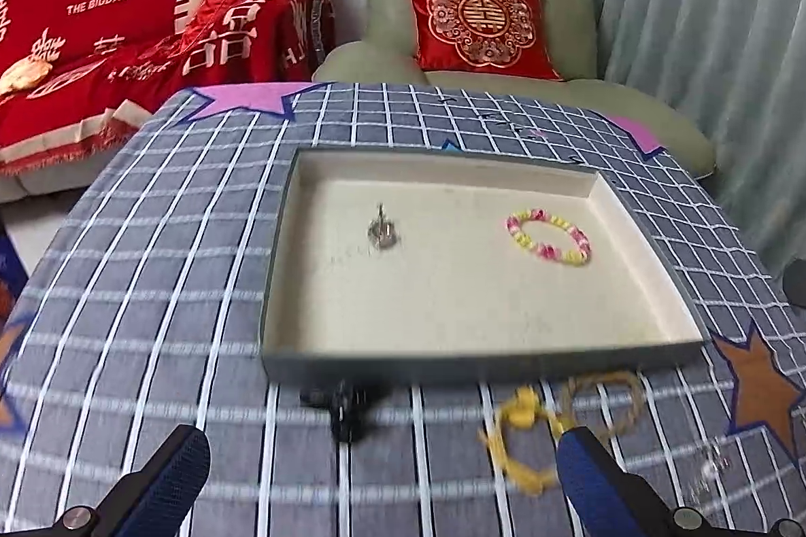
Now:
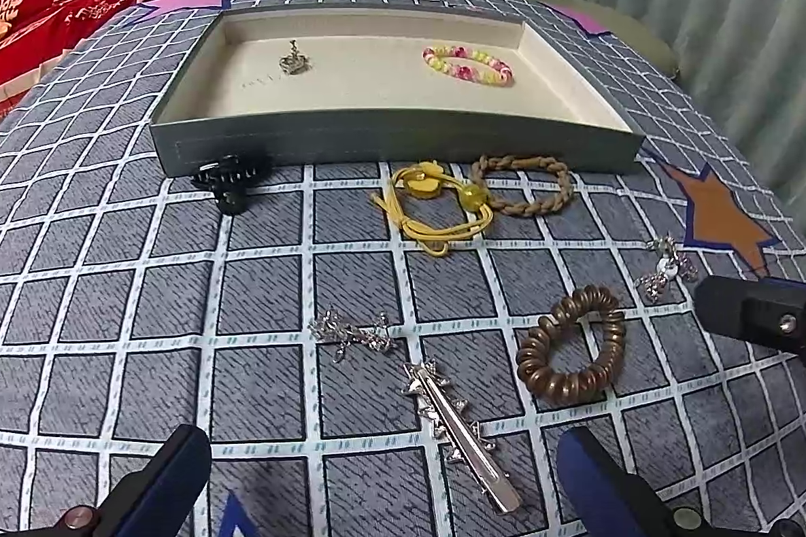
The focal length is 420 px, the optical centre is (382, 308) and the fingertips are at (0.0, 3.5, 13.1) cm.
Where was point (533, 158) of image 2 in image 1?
[613, 374]
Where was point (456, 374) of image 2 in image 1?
out of view
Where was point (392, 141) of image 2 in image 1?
[492, 366]
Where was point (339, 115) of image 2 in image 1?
[449, 359]
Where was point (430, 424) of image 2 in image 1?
out of view
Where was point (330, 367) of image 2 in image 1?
out of view
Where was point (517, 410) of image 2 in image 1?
out of view
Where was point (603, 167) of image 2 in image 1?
[667, 363]
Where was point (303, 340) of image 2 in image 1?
out of view
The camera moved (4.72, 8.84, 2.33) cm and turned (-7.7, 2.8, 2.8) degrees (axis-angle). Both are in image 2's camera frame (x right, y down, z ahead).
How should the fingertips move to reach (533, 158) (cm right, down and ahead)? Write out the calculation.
Match in image 1: (613, 374)
Lens distortion: too large to triangulate
Depth by eye ≈ 22.2 cm
Right of the camera ≈ 8.7 cm
Down from the camera ≈ -8.7 cm
From the fingertips = (right, down, depth) - fingertips = (8.7, -8.7, 22.2) - (0.0, 3.5, 13.1) = (8.7, -12.2, 9.1) cm
Is that point where the fingertips would close? no
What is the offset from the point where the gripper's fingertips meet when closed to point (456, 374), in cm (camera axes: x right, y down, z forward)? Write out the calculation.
Match in image 1: out of view, so can't triangulate
Depth by eye ≈ 15.4 cm
Right of the camera = (x - centre x) · depth / focal length = (456 - 382) · 15.4 / 420 = 2.7 cm
Down from the camera = (y - centre y) · depth / focal length = (374 - 308) · 15.4 / 420 = 2.4 cm
From the fingertips = (right, down, depth) - fingertips = (2.7, 2.4, 15.4) - (0.0, 3.5, 13.1) = (2.7, -1.1, 2.3) cm
Is that point where the fingertips would close? no
